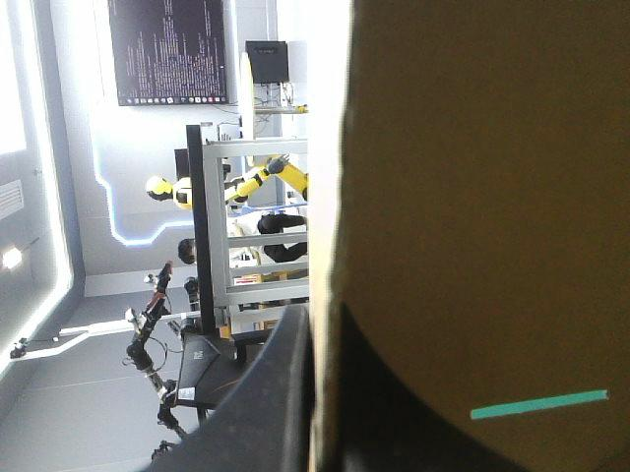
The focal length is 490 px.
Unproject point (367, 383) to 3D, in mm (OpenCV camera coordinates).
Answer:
(9, 28, 81)

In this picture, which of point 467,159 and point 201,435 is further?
point 467,159

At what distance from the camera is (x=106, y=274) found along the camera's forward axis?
5.04 m

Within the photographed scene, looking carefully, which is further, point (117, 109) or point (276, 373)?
point (117, 109)

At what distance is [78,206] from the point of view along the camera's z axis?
483.0cm

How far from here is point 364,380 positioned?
8.2 centimetres

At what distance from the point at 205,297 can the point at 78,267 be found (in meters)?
4.02

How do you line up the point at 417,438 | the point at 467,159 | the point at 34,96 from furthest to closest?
the point at 34,96
the point at 467,159
the point at 417,438

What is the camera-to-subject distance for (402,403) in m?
0.07

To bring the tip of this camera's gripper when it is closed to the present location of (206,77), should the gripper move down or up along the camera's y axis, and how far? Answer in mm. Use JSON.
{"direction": "up", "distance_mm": 1325}

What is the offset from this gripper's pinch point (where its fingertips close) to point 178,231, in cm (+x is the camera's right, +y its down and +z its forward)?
(-137.7, 17.4, 494.5)

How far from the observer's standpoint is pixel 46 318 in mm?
4358

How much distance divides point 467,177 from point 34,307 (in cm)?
497.4

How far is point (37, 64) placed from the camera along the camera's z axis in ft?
13.74

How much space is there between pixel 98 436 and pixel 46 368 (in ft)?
3.18

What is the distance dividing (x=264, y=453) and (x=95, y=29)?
508.4cm

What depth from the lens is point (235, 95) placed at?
4766 millimetres

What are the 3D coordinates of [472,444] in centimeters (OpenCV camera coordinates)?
(2.1, 3.0, 6.3)

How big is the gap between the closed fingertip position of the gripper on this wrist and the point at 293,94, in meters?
4.39

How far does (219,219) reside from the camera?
1.37 meters

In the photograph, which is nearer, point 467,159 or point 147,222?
point 467,159

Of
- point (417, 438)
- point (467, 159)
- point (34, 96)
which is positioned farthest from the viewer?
point (34, 96)

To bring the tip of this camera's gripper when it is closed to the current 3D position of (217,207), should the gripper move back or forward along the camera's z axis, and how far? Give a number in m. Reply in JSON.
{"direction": "forward", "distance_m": 1.240}

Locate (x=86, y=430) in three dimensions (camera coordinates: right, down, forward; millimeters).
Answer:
(-1526, 1487, 3340)

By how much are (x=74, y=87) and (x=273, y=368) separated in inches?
200.91

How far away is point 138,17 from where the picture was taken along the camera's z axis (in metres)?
4.46

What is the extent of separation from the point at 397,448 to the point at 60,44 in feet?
16.97
